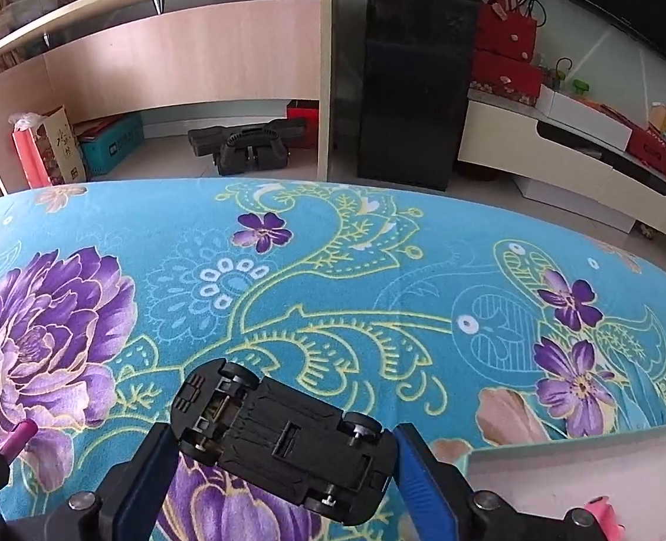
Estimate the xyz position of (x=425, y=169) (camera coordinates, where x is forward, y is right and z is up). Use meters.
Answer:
(1.164, 0.316, 0.347)

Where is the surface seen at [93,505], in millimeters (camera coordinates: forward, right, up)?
(55, -53, -52)

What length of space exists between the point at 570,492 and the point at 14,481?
309 millimetres

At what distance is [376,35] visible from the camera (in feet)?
2.92

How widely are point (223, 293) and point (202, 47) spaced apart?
4.079 ft

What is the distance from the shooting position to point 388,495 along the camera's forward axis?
0.14m

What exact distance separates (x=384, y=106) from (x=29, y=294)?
1064 millimetres

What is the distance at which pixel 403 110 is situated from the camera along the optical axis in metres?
1.05

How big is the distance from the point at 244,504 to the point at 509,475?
5.26 inches

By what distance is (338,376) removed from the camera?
0.612ft

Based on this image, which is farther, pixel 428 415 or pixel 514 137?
pixel 514 137

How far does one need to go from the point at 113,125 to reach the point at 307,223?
143.4 cm

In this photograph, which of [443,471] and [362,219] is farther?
[362,219]

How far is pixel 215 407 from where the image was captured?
0.341 ft

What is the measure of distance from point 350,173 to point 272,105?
1.591 ft

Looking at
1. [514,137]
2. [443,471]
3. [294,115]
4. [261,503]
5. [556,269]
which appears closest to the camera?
[443,471]

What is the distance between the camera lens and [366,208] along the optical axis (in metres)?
0.29

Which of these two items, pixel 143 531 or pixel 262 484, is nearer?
pixel 143 531

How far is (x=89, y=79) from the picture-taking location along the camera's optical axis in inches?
43.06

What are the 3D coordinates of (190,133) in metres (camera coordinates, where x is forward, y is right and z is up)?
(1.155, -0.482, 0.507)

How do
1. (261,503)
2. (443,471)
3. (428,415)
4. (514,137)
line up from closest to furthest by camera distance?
1. (443,471)
2. (261,503)
3. (428,415)
4. (514,137)

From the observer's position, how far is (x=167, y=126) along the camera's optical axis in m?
1.45

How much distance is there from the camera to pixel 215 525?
0.12 meters
